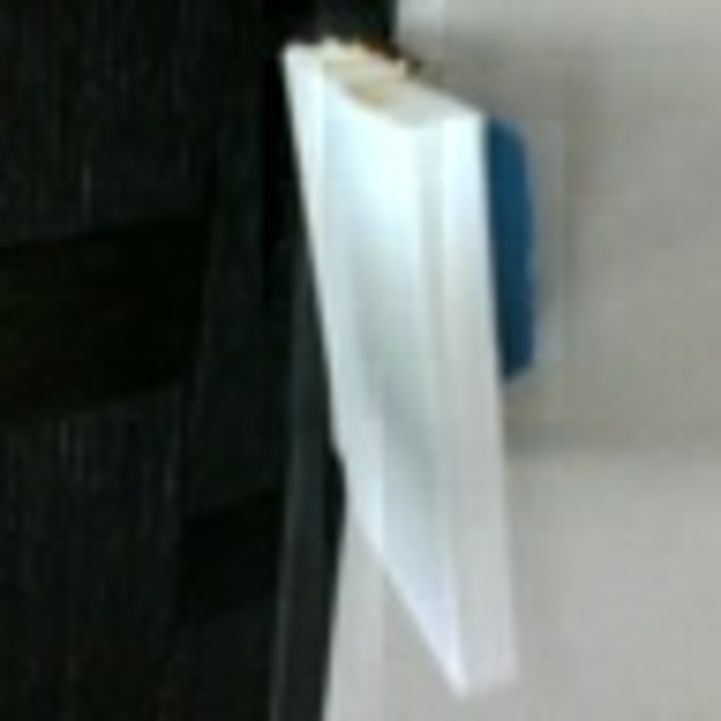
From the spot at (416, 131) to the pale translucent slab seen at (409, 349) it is 18 mm.
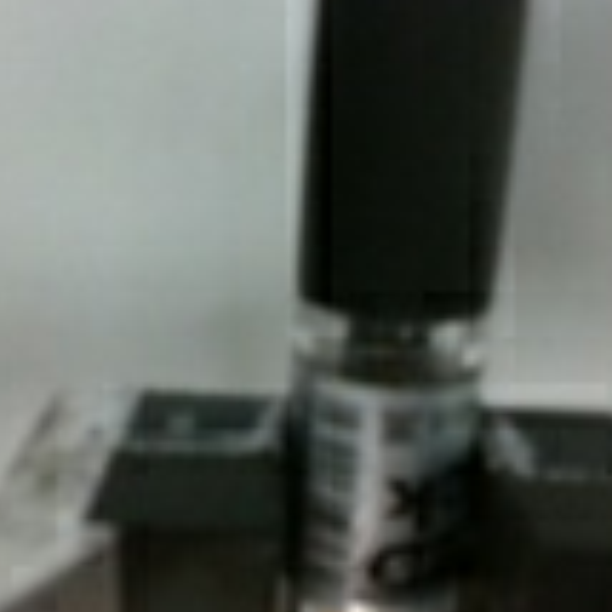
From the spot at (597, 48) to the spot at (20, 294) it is 119 mm.
